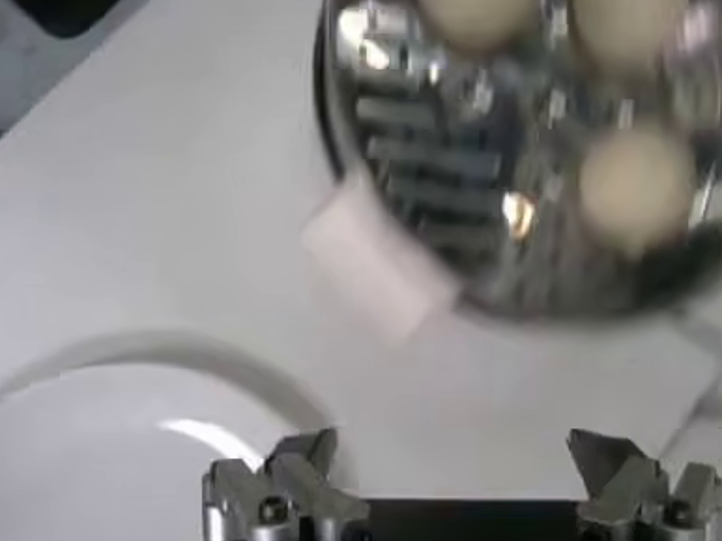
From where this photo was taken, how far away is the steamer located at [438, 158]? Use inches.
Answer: about 15.1 inches
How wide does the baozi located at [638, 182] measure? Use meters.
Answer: about 0.069 meters
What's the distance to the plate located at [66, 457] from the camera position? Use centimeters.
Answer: about 45.4 centimeters
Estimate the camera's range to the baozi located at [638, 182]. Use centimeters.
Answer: about 37.1 centimeters
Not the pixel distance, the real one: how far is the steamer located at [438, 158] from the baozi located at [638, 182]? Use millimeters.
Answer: about 123 millimeters
